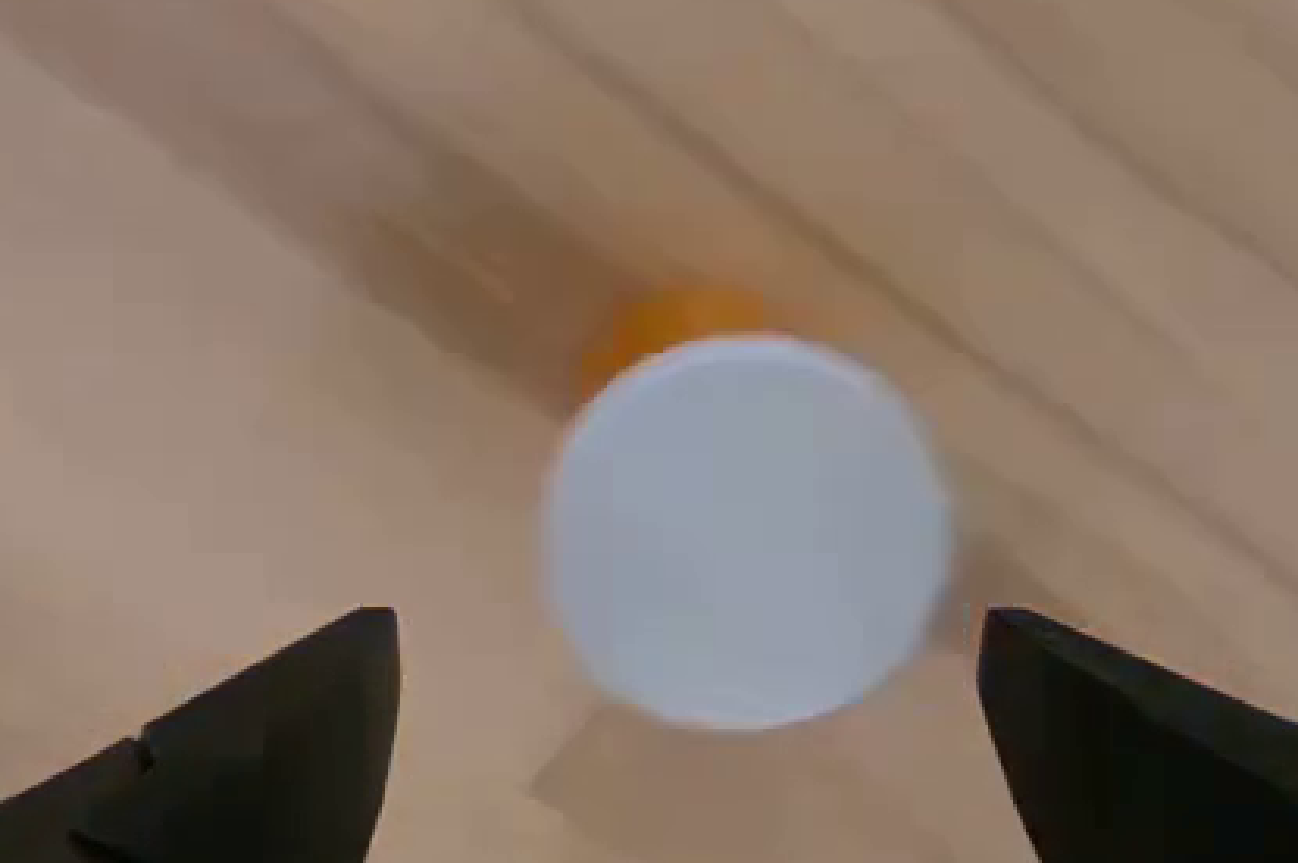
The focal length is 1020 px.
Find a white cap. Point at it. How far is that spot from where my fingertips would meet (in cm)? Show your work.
Where the fingertips would meet: pixel (705, 645), depth ~ 10.9 cm
White cap: pixel (749, 517), depth ~ 11.0 cm
Ahead = object depth - fingertip depth = 11.0 - 10.9 = 0.1 cm
Right of the fingertips ~ 0.5 cm
Down from the fingertips ~ -1.4 cm
Total distance = sqrt(ahead**2 + right**2 + down**2) = sqrt(0.1**2 + 0.5**2 + (-1.4)**2) = 1.5 cm
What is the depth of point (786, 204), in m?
0.16
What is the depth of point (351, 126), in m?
0.16
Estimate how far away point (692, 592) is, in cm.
11.3
